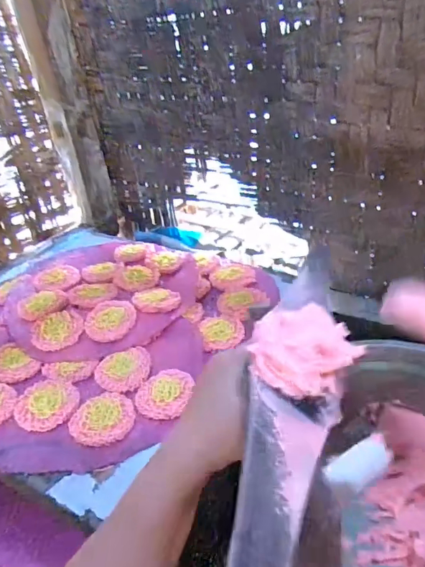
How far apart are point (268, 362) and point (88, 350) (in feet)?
1.51

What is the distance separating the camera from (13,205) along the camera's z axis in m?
1.16

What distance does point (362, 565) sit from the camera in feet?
2.02

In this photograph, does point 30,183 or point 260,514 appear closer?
point 260,514

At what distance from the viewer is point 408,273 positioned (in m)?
0.87

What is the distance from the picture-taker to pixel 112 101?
3.617ft

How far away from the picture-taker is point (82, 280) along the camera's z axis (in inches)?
31.74

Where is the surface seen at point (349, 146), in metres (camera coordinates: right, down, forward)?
(0.257, -0.255, 0.835)

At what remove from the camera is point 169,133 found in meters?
1.08

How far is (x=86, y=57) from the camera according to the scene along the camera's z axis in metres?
1.07

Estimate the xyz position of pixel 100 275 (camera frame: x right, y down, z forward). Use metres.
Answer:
(-0.206, -0.014, 0.820)

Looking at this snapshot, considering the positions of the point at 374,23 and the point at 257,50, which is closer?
the point at 374,23

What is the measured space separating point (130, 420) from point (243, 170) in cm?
64.9

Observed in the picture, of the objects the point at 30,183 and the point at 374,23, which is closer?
the point at 374,23

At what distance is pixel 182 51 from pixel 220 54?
97 millimetres

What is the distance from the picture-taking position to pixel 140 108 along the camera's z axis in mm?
1076

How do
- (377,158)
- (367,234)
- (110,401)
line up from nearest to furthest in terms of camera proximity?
(110,401) → (377,158) → (367,234)

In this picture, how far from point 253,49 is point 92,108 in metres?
0.47

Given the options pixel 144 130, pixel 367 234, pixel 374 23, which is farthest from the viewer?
pixel 144 130

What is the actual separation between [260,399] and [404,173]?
68.4cm

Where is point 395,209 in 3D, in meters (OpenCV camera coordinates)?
(0.345, -0.138, 0.841)

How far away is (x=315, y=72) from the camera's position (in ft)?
2.64

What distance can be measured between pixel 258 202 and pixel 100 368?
1.881ft
